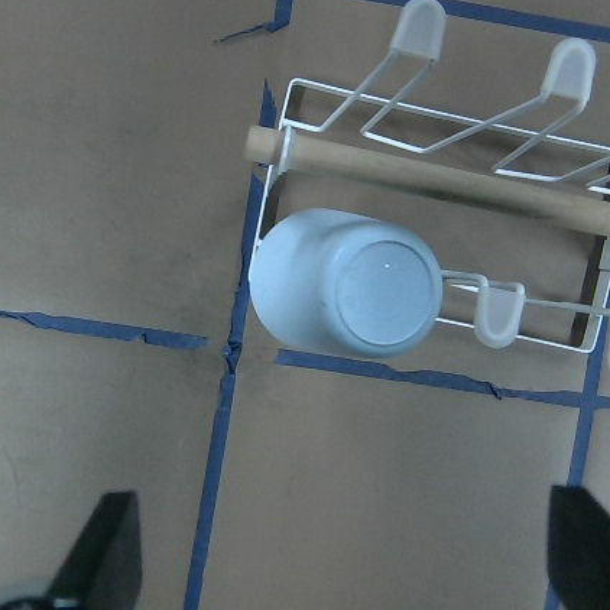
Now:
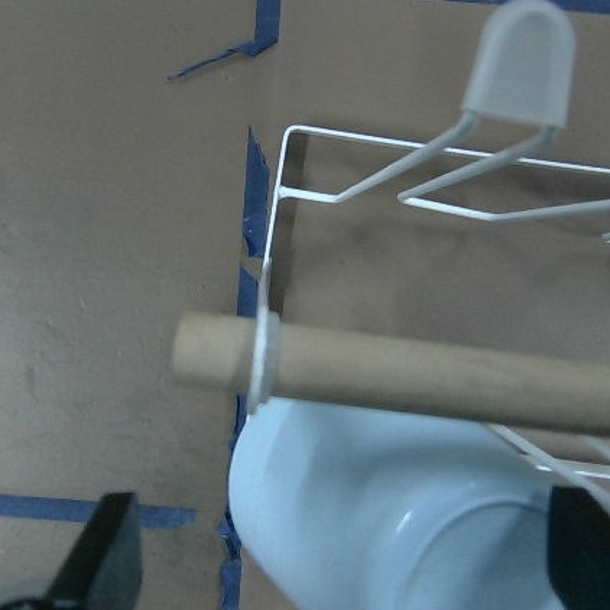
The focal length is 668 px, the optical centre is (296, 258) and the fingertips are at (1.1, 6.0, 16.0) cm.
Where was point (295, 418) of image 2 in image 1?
[289, 227]
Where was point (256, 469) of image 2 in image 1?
[267, 256]
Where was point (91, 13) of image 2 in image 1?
out of view
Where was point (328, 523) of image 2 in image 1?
[307, 260]
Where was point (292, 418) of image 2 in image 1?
[288, 227]
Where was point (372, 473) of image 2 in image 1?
[331, 233]
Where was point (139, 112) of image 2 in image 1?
[192, 63]
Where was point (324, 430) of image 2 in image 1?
[306, 227]
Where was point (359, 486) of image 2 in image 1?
[323, 241]
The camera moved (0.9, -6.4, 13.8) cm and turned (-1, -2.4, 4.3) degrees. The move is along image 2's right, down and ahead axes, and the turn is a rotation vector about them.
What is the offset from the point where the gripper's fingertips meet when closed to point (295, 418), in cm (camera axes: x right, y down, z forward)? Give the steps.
In image 1: (289, 227)
Lens distortion: small
With the camera's turn undone = (289, 227) rotated by (1, 2.4, -4.3) degrees = (314, 215)
Shift in y = 215 - 418 = -203 px
Pixels from centre = 215 - 258 = -43 px
Depth = (focal length · move down - pixels from centre · move ahead) / shift = (668 · (-6.4) - (-43) · 13.8) / (-203) = (-4275.2 - (-593.4)) / (-203) = -3681.8 / (-203) = 18.1 cm
Right of the camera = (x - centre x) · depth / focal length = (295 - 296) · 18.1 / 668 = 0.0 cm
Down from the camera = (y - centre y) · depth / focal length = (418 - 258) · 18.1 / 668 = 4.3 cm
Offset = (right, down, depth) - fingertips = (0.0, 4.3, 18.1) - (1.1, 6.0, 16.0) = (-1.1, -1.7, 2.1) cm
Between the fingers? no
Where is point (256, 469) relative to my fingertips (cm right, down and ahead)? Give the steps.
In image 1: (267, 256)
Lens distortion: small
With the camera's turn undone = (267, 256) rotated by (1, 2.4, -4.3) degrees = (294, 245)
Shift in y = 245 - 469 = -224 px
Pixels from centre = 245 - 258 = -13 px
Depth = (focal length · move down - pixels from centre · move ahead) / shift = (668 · (-6.4) - (-13) · 13.8) / (-224) = (-4275.2 - (-179.4)) / (-224) = -4095.8 / (-224) = 18.3 cm
Right of the camera = (x - centre x) · depth / focal length = (256 - 296) · 18.3 / 668 = -1.1 cm
Down from the camera = (y - centre y) · depth / focal length = (469 - 258) · 18.3 / 668 = 5.8 cm
Offset = (right, down, depth) - fingertips = (-1.1, 5.8, 18.3) - (1.1, 6.0, 16.0) = (-2.2, -0.2, 2.3) cm
Between the fingers? no
